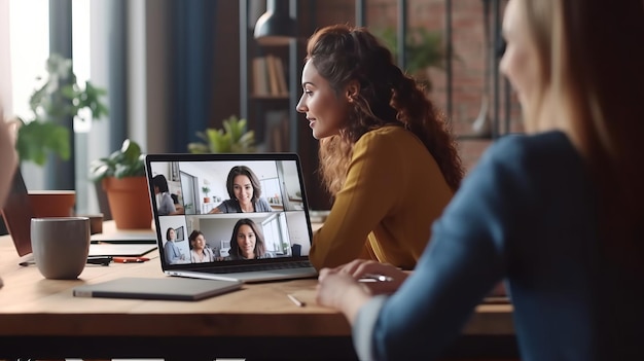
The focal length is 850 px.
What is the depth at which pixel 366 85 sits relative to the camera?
180 centimetres

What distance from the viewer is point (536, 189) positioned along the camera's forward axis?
0.83 meters

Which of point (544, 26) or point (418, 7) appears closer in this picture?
point (544, 26)

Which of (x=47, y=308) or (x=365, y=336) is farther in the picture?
(x=47, y=308)

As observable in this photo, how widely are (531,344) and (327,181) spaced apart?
122 centimetres

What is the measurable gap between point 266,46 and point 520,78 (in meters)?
5.16

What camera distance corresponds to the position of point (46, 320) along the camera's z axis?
3.72ft

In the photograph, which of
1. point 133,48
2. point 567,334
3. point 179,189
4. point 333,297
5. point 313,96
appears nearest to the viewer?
point 567,334

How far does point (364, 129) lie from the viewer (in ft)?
5.90

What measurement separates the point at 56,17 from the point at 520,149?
329 cm

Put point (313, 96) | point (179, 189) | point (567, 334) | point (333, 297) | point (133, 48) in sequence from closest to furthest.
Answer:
point (567, 334) → point (333, 297) → point (179, 189) → point (313, 96) → point (133, 48)

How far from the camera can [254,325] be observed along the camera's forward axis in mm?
1111

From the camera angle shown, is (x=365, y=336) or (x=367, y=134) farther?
(x=367, y=134)

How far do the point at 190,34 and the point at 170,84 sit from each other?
0.38 metres

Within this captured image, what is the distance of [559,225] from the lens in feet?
2.79

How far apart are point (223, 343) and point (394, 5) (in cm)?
507

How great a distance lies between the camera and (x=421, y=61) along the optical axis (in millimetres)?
5375

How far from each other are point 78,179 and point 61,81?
0.74m

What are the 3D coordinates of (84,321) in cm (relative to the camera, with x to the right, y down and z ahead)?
(-31, 19, 113)

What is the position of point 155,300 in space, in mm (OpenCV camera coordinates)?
(-236, 171, 1214)

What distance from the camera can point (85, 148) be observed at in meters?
4.38

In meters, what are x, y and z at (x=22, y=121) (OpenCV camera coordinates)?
(-0.89, -0.17, 2.52)

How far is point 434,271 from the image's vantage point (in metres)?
0.86
